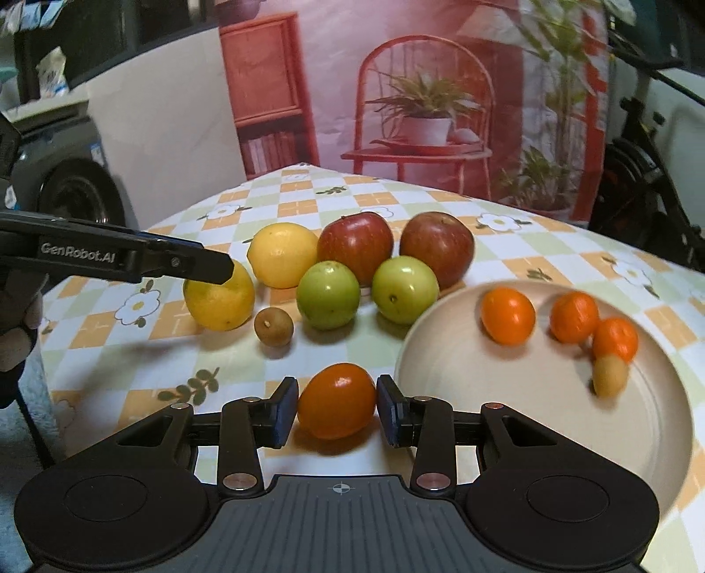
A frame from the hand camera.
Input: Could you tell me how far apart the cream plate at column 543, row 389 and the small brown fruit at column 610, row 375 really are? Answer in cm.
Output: 4.6cm
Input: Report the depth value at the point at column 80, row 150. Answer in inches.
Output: 33.6in
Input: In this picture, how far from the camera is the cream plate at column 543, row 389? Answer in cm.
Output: 16.9cm
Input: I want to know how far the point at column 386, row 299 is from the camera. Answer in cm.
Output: 22.2cm
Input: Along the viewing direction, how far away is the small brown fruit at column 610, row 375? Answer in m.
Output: 0.141m
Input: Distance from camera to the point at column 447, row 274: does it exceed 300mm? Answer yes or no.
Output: no
